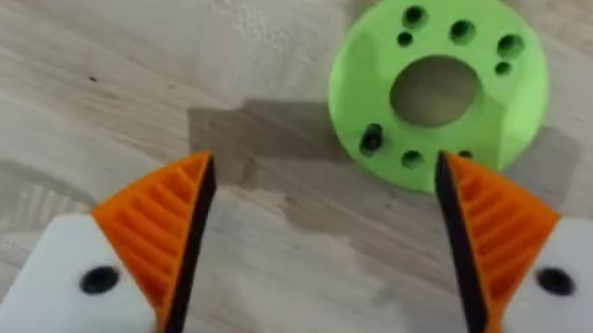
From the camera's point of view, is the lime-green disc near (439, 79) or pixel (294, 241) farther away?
pixel (294, 241)

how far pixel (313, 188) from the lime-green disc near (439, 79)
81 mm

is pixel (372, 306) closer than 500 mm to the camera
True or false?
true

